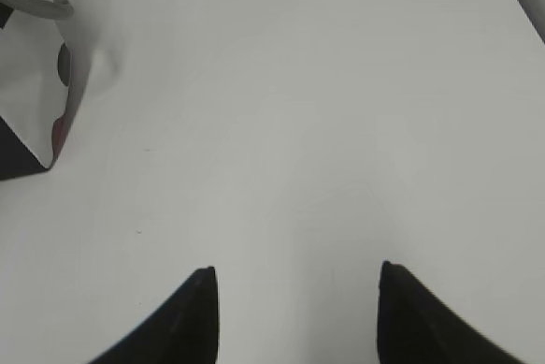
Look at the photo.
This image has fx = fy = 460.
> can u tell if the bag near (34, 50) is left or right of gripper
Left.
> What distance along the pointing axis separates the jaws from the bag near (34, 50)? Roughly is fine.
Around 14 in.
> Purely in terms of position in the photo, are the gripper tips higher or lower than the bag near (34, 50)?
Lower.
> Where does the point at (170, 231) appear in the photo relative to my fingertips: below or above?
Above.
